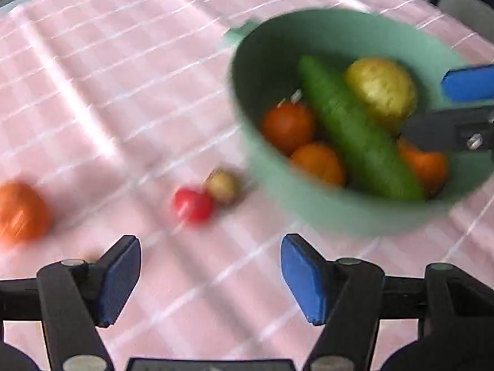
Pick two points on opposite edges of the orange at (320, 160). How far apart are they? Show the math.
True span ≈ 3.7 cm
Endpoints: (297, 149), (345, 173)
Apparent span = sqrt((345 - 297)^2 + (173 - 149)^2) = 54 px
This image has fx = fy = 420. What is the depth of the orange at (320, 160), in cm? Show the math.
Depth = focal length * true span / apparent span = 420 * 3.7 / 54 = 28.8 cm
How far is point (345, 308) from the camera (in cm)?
7.8
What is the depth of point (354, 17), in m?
0.33
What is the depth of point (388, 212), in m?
0.20
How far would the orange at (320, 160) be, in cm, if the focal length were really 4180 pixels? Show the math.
Depth = focal length * true span / apparent span = 4180 * 3.7 / 54 = 286.4 cm
